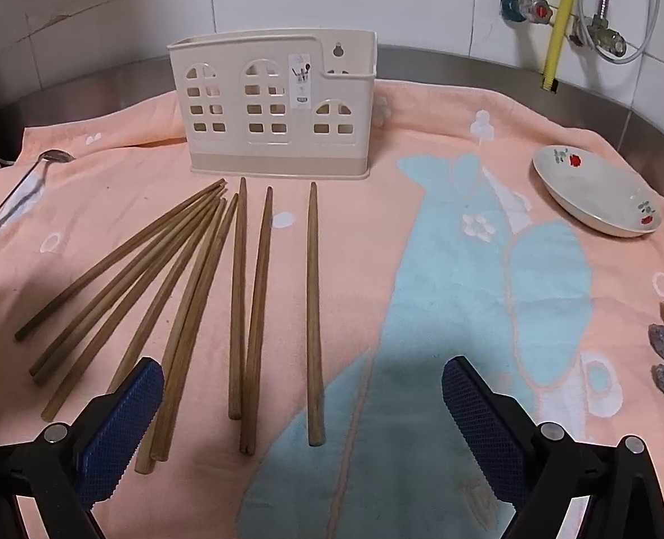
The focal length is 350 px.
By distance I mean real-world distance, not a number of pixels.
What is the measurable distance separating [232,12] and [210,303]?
0.362 m

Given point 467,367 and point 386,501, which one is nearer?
point 467,367

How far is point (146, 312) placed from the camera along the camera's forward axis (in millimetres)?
208

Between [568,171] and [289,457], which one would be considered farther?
[568,171]

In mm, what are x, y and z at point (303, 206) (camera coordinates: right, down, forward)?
(-24, -55, 298)

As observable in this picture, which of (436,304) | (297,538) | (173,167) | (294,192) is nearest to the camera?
(297,538)

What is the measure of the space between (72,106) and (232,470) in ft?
1.745

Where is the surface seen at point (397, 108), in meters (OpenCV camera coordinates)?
(0.084, -0.196, 0.389)

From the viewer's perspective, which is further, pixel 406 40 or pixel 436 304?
pixel 406 40

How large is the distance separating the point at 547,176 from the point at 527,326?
8.94 inches

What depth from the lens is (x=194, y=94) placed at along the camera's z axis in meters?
0.279

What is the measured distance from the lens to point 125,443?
71 mm

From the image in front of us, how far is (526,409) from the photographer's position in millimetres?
167

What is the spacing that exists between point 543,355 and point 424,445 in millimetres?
103

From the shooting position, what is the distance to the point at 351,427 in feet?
0.537

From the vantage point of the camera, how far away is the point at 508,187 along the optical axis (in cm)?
34.4

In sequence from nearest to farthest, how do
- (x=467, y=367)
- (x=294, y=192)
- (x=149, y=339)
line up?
(x=467, y=367)
(x=149, y=339)
(x=294, y=192)

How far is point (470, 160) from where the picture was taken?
38.0 cm

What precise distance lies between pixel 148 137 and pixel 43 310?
271mm

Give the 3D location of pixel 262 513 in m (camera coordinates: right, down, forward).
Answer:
(-0.029, 0.113, 0.129)

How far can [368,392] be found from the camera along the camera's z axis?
17.8 centimetres

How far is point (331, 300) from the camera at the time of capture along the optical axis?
22.4cm

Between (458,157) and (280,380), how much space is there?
1.101 feet
